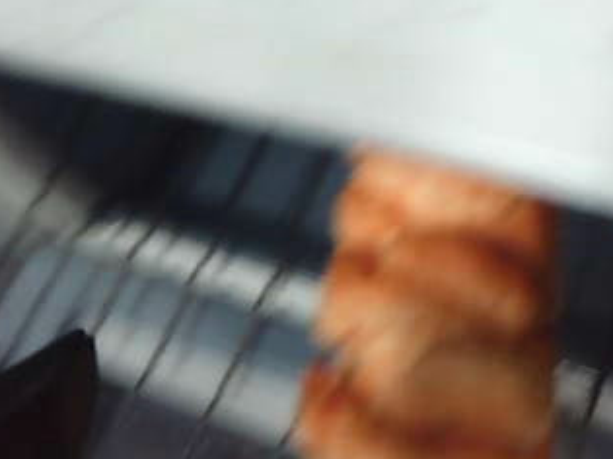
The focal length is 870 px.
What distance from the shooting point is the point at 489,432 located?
0.585 ft

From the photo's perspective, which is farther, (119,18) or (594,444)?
(594,444)

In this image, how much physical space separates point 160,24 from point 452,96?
0.048 metres

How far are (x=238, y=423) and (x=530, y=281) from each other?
15.9cm

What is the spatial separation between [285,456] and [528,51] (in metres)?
0.226

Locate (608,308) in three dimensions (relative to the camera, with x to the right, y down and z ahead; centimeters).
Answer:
(9.3, 2.4, 26.9)

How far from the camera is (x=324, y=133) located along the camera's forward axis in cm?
12.1

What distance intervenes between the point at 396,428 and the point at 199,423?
0.156m

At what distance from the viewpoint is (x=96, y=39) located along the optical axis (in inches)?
5.34

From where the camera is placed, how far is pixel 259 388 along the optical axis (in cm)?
32.0

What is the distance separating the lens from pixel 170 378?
33.3 cm

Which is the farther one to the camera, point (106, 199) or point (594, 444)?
point (106, 199)

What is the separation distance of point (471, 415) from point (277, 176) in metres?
0.173

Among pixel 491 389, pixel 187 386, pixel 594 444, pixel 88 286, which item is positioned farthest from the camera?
pixel 88 286

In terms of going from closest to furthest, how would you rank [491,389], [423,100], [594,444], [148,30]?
[423,100] < [148,30] < [491,389] < [594,444]

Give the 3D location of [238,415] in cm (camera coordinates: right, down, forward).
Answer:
(-2.3, 6.5, 31.8)

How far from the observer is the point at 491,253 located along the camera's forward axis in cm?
18.7

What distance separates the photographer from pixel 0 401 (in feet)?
0.341

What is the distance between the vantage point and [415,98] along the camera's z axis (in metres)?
0.112

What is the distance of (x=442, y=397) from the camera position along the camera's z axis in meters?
0.180

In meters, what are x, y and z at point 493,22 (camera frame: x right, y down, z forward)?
(0.024, -0.027, 0.111)

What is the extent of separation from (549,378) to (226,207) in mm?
174

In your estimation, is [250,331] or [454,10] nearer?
[454,10]
